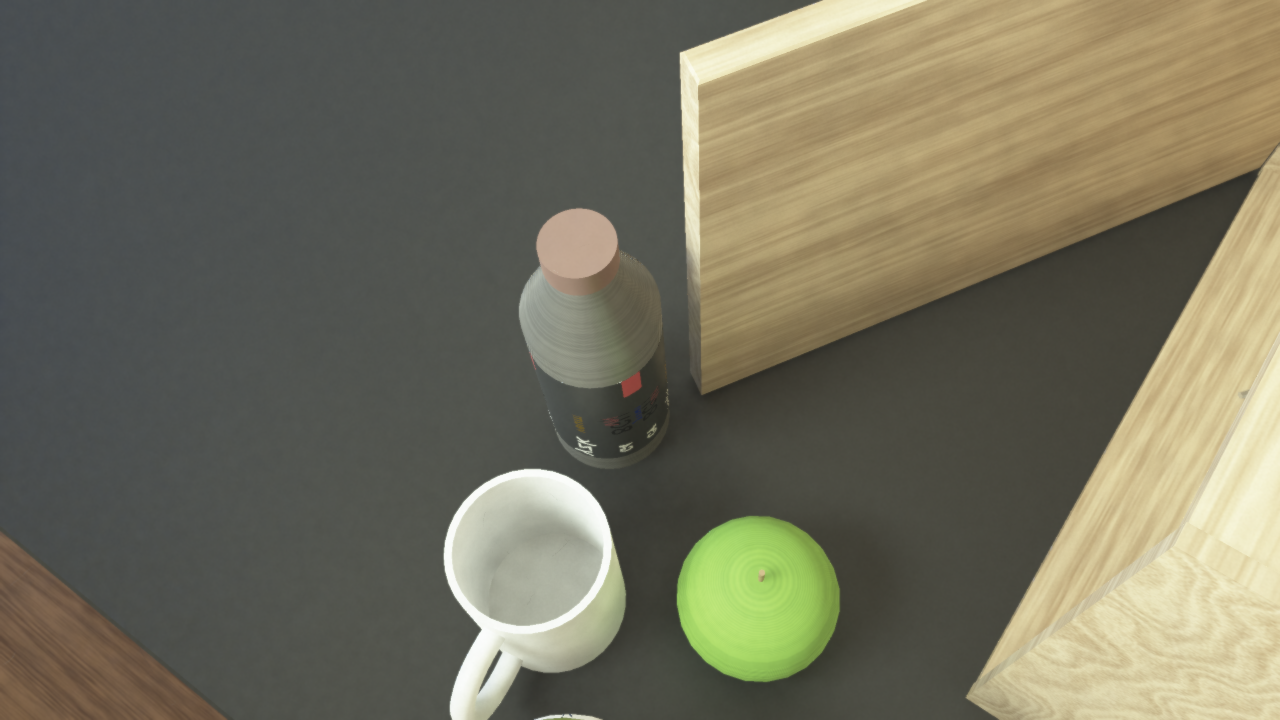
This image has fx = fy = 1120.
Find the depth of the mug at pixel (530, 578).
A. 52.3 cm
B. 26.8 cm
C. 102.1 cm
A. 52.3 cm
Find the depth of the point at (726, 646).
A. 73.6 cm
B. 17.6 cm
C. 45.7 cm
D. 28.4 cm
C. 45.7 cm
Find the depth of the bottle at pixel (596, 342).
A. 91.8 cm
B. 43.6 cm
B. 43.6 cm
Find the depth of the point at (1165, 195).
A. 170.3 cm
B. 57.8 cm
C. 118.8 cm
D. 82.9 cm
B. 57.8 cm
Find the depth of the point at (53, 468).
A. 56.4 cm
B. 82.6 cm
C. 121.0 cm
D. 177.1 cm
A. 56.4 cm
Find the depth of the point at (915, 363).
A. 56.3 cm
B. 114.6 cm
A. 56.3 cm
